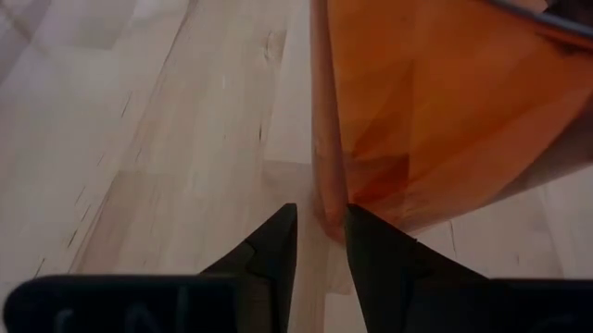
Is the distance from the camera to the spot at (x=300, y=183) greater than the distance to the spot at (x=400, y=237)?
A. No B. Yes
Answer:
B
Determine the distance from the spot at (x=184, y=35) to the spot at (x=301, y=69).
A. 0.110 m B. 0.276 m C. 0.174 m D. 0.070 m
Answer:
A
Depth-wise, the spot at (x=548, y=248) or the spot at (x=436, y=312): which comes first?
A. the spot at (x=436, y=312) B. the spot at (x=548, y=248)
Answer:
A
